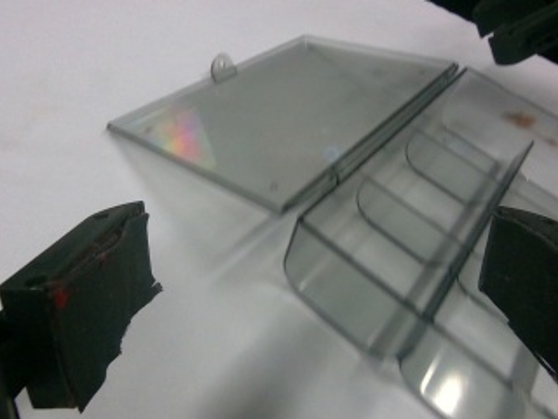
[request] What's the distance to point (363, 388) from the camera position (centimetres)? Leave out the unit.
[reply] 15.0
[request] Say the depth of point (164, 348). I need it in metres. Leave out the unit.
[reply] 0.146
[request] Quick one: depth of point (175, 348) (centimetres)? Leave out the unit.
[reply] 14.7
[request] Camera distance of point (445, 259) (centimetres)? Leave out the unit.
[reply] 19.6
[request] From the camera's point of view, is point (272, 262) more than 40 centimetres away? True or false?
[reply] false
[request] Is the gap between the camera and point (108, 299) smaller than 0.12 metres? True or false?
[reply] true
